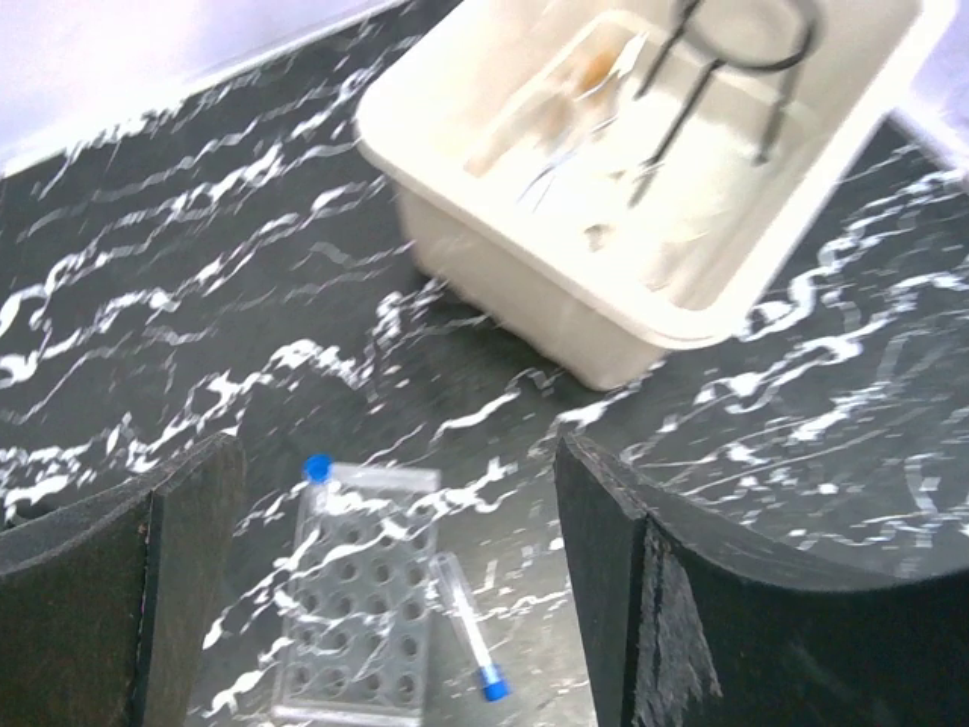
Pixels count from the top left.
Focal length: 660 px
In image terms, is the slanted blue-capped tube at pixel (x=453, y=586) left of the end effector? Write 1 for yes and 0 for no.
0
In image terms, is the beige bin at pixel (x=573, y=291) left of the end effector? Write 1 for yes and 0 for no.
0
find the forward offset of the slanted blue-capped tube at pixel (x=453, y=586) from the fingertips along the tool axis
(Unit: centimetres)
6.6 centimetres
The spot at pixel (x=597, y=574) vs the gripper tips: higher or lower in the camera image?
lower
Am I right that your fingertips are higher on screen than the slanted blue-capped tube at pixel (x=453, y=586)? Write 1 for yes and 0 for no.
1
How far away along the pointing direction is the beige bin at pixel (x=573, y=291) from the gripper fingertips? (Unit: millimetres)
141 millimetres
